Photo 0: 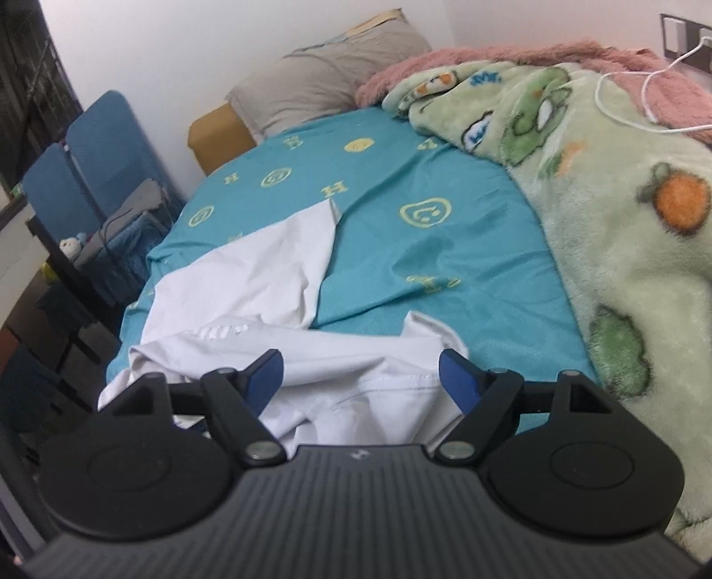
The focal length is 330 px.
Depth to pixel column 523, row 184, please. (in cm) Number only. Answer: 38.2
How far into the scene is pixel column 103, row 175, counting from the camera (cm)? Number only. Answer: 107.3
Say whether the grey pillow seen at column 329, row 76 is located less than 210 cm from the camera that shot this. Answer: yep
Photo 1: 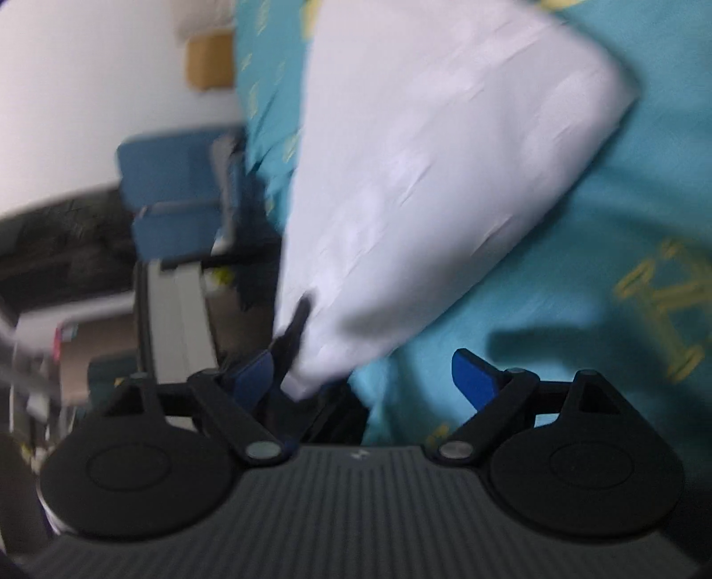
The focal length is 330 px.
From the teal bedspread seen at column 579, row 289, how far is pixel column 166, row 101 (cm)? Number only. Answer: 144.2
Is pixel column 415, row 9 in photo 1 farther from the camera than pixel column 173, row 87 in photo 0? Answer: nope
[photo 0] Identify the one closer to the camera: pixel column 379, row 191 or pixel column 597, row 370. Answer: pixel column 597, row 370
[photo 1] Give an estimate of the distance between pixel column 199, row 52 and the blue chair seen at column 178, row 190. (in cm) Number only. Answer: 67.9
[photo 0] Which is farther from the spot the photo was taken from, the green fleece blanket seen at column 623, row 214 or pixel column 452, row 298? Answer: pixel column 452, row 298
